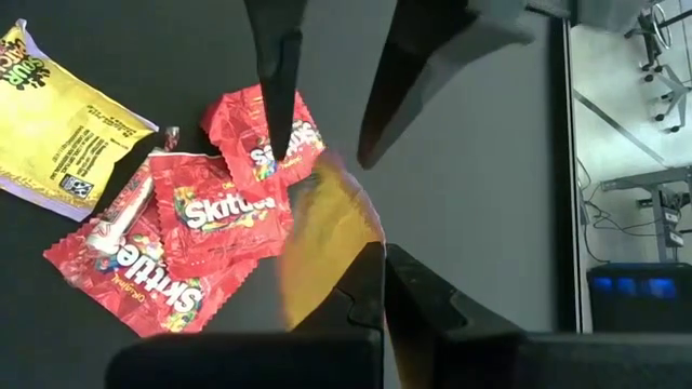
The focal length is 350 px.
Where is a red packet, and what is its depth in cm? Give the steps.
Position in the image: (222, 230)
Opposite edges: (159, 218), (287, 197)
Size in the image = √((287 − 159)² + (218 − 197)²) = 130 px
True size ≈ 7.7 cm
Distance from the camera = focal length × true size / size in the image = 350 × 7.7 / 130 = 20.7 cm
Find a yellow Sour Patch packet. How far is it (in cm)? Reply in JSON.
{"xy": [70, 131], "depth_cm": 17.1}
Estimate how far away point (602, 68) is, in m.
2.82
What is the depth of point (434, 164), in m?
0.33
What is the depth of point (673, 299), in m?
1.80
